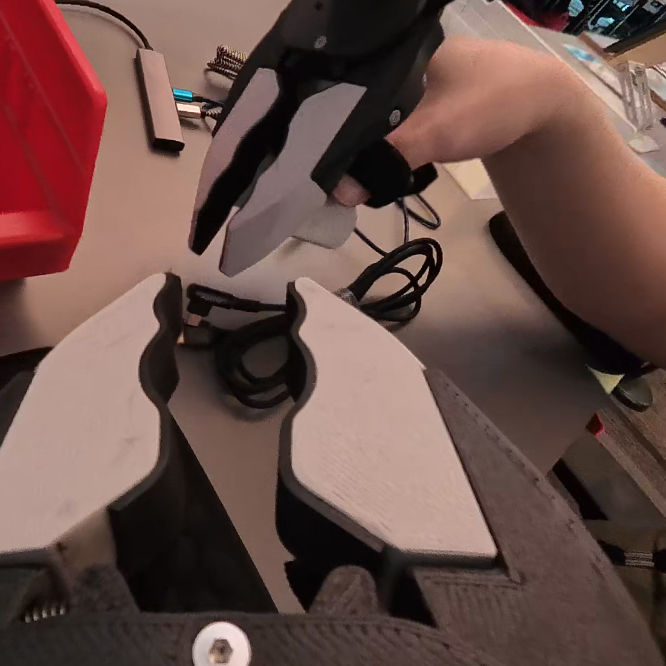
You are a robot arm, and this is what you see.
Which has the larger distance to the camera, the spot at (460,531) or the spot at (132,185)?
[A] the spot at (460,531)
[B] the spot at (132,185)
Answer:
B
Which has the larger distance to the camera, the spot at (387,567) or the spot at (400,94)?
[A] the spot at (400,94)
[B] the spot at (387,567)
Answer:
A
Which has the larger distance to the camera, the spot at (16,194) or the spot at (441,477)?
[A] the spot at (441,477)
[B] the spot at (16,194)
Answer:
B
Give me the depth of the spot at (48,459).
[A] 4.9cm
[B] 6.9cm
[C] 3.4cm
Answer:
B
